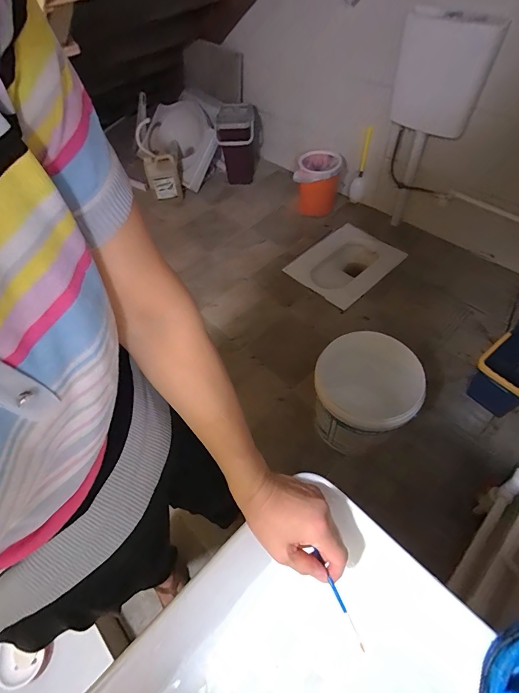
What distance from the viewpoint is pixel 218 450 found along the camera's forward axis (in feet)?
1.24

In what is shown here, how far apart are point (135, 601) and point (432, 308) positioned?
1.57 meters

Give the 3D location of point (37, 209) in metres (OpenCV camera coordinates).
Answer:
(-0.121, -0.075, 0.194)

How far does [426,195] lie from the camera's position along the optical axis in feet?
5.60

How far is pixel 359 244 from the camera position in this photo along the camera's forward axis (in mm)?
1938

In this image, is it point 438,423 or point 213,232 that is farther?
point 213,232

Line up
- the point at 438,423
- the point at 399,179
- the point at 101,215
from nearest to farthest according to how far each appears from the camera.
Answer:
the point at 101,215
the point at 438,423
the point at 399,179

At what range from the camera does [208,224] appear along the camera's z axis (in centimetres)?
215.7

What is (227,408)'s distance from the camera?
0.36m

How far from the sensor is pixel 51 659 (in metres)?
0.86

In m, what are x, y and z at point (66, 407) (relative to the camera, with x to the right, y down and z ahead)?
(-0.130, 0.041, 0.242)

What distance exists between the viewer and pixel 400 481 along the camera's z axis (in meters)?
1.18

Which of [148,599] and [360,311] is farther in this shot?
[360,311]

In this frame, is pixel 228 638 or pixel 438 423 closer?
pixel 228 638

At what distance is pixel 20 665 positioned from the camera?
851 mm

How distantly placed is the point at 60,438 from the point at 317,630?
39.0 centimetres

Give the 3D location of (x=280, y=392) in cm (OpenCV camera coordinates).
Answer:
(8.5, 18.5, 146.0)

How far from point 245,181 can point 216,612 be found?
229.7 cm

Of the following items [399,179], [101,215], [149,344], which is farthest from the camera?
[399,179]

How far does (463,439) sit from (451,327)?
0.52 metres

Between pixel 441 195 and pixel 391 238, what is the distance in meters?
0.33

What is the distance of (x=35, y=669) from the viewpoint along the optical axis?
2.793 feet

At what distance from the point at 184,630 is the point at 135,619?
0.84 m
